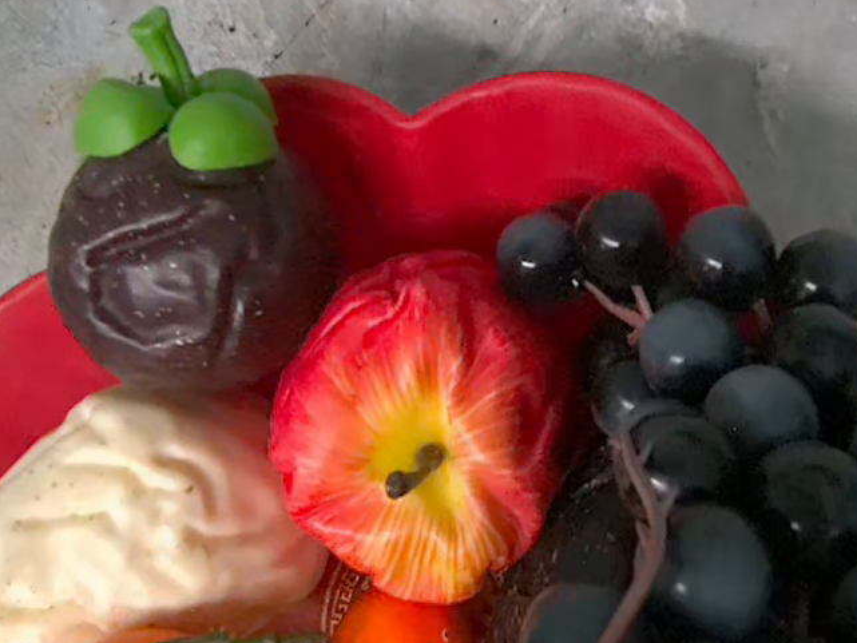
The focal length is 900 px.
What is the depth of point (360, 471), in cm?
17.4
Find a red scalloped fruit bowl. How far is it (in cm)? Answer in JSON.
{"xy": [469, 139], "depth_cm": 20.6}
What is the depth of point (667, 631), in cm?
11.8
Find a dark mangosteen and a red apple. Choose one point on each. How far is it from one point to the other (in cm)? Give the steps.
Dark mangosteen: at (185, 266), depth ≈ 17.8 cm
Red apple: at (416, 433), depth ≈ 17.3 cm
Offset in the image plane ≈ 5.5 cm
Depth offset = 17.8 − 17.3 = 0.5 cm
Straight-line distance = √(offset in the image plane² + depth offset²) = √(5.5² + 0.5²) = 5.5 cm
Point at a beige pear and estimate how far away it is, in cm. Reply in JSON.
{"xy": [108, 513], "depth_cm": 19.1}
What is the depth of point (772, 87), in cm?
23.3
